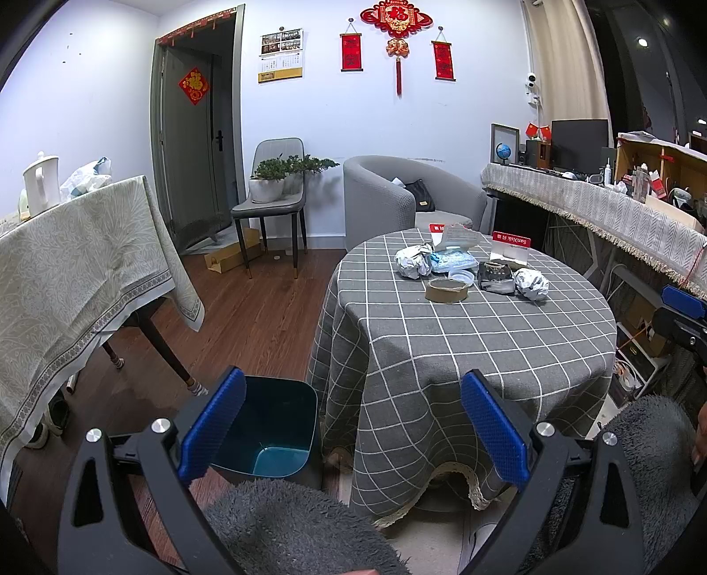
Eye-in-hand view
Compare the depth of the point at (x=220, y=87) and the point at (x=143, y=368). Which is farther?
the point at (x=220, y=87)
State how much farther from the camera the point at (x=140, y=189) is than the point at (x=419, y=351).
7.1 inches
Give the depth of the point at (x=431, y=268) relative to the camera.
15.6 inches
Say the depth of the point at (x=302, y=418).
23.2 inches
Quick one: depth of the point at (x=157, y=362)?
36.1 inches
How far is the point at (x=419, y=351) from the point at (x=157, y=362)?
44.8 inches
